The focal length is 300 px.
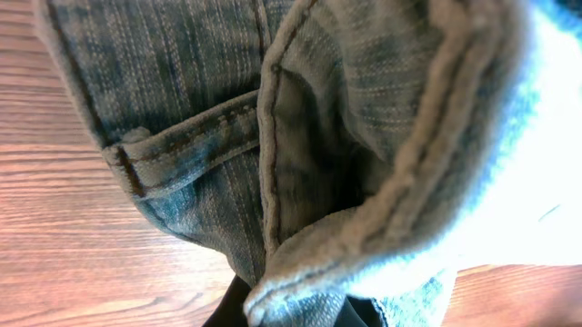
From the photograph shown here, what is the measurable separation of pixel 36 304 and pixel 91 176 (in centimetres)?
14.5

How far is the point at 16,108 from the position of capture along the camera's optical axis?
0.611 feet

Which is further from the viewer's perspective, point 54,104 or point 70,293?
point 70,293

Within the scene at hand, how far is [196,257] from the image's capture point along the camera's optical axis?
0.272 metres

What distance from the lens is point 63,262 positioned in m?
0.245

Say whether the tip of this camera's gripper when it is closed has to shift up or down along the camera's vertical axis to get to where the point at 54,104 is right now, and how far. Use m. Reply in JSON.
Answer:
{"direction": "up", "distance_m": 0.072}

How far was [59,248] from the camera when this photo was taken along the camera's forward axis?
0.781 ft

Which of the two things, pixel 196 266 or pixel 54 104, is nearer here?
pixel 54 104

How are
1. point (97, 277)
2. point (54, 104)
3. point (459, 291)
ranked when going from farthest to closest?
point (459, 291)
point (97, 277)
point (54, 104)

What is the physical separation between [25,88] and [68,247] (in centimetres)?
13.0

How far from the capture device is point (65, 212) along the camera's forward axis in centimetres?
22.5

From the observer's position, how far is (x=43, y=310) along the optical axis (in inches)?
10.35

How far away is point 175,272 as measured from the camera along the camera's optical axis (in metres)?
0.275

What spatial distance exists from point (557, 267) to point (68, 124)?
0.597 metres

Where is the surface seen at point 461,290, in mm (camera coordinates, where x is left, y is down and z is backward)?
(-228, 169, -393)

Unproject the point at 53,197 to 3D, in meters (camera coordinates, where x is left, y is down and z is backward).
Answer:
(0.178, 0.025, -0.218)

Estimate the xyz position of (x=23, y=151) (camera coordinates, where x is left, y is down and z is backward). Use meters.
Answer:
(0.183, -0.009, -0.199)

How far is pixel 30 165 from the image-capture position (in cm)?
20.4

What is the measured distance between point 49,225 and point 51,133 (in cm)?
7.9

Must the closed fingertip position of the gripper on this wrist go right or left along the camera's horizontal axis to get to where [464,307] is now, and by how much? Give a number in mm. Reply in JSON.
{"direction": "right", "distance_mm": 245}

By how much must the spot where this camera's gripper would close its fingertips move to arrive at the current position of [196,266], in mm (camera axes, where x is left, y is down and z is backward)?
(89, 63, -182)

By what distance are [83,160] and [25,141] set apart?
0.034 meters

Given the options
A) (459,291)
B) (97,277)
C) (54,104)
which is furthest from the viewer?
(459,291)

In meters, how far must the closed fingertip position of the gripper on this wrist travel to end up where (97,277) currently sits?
0.246

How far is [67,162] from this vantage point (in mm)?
208
